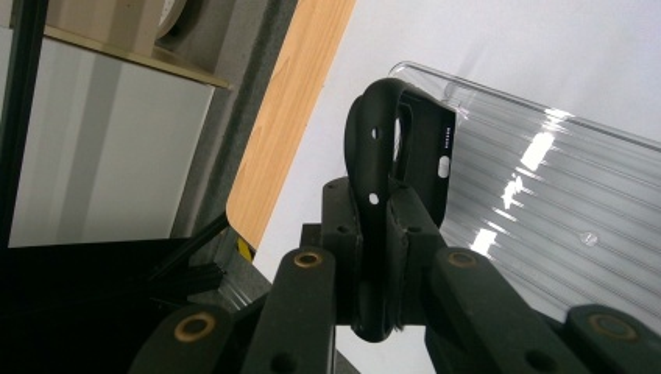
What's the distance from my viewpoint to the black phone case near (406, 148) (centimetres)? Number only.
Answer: 17.2
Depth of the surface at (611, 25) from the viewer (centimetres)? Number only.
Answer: 19.6
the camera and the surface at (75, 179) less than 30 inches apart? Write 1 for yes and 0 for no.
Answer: 0
